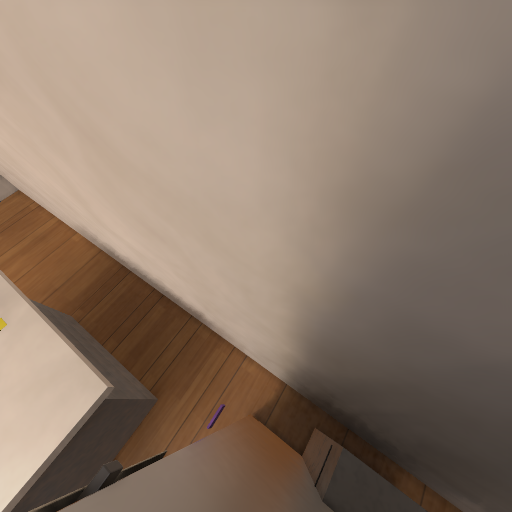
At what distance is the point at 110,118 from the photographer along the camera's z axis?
0.30 meters

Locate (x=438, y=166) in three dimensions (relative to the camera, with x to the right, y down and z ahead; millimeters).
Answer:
(101, -50, 131)

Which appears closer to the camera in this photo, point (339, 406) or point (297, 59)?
point (297, 59)

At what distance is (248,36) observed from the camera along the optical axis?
5.41 inches

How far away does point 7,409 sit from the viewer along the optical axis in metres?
1.15

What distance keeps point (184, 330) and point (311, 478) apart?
56.88 inches

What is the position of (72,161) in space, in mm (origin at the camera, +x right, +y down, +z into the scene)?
(-441, -227, 568)

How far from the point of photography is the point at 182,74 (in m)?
0.18

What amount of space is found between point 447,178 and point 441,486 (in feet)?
5.71

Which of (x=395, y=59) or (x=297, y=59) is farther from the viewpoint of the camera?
(x=297, y=59)

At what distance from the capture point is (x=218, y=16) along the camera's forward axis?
0.14 meters

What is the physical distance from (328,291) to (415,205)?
0.18m

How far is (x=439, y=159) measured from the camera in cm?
12.9

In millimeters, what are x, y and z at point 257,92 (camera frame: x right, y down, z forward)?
(1, -111, 160)

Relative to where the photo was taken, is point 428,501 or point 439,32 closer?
point 439,32

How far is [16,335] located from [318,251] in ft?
6.08

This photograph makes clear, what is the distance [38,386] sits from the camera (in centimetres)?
119.4

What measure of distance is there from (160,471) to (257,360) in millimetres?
1532

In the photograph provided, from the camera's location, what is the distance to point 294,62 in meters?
0.13

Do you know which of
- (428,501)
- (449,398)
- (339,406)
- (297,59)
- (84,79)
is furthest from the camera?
(428,501)

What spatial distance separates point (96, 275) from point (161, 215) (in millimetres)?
2626

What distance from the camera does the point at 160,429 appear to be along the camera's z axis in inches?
71.26

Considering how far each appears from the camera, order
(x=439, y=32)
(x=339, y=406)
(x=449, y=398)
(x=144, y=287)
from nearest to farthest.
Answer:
1. (x=439, y=32)
2. (x=449, y=398)
3. (x=339, y=406)
4. (x=144, y=287)
